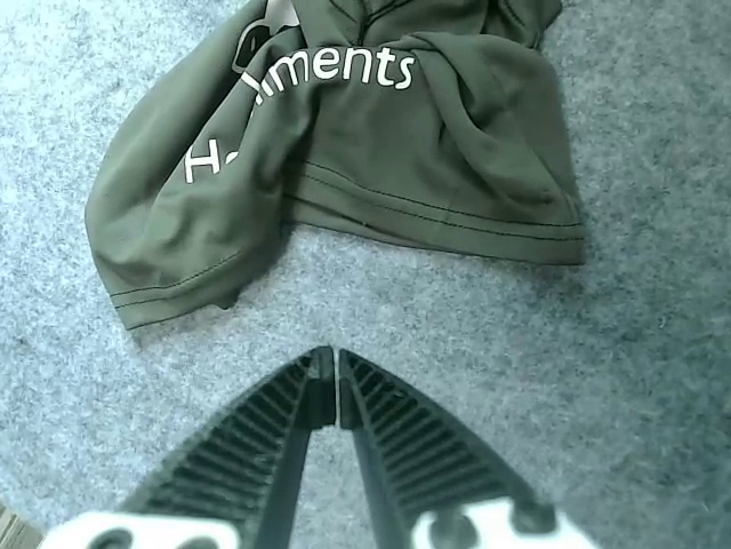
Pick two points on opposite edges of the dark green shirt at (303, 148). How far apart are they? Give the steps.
Physical size: about 22.3 cm
Edges: (96, 179), (562, 110)
Size in the image = sqrt((562 - 96)^2 + (179 - 110)^2) = 471 px
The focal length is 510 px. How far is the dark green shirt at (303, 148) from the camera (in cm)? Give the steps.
Depth = focal length * physical size / size in the image = 510 * 22.3 / 471 = 24.1 cm
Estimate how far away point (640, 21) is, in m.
0.241
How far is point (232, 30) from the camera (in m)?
0.238
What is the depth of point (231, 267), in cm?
24.0
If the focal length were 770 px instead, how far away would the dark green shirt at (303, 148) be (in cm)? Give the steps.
Depth = focal length * physical size / size in the image = 770 * 22.3 / 471 = 36.5 cm
